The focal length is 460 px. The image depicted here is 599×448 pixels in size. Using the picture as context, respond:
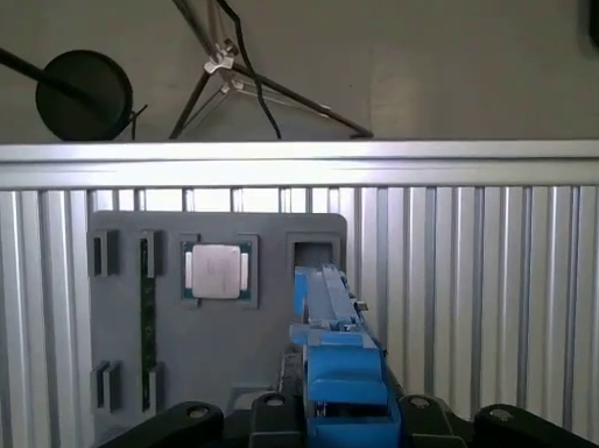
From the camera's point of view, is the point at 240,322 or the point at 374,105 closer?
the point at 240,322

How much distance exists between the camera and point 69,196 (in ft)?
1.217

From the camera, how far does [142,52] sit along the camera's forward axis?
114.1cm

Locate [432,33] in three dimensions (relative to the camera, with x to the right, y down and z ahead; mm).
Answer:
(343, -491, 1189)

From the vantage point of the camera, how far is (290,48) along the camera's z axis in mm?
1169

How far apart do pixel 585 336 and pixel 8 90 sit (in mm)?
1300

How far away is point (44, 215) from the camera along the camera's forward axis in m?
0.371

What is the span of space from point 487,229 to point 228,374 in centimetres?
24.3

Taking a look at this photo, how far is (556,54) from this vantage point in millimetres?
1204

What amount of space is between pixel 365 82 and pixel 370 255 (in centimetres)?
89.8

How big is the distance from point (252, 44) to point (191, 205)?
0.901 m

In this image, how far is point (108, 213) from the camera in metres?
0.369

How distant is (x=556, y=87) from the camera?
3.954 ft

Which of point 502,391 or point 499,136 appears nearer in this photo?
point 502,391

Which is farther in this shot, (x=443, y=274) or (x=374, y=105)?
(x=374, y=105)

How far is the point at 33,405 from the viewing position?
371 millimetres

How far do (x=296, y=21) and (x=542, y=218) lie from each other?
958mm

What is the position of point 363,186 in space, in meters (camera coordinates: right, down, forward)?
(0.052, -0.030, 0.378)

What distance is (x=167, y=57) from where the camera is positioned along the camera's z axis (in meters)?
1.142

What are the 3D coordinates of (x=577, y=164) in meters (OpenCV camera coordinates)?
(0.231, -0.049, 0.385)

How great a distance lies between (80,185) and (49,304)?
0.100 m
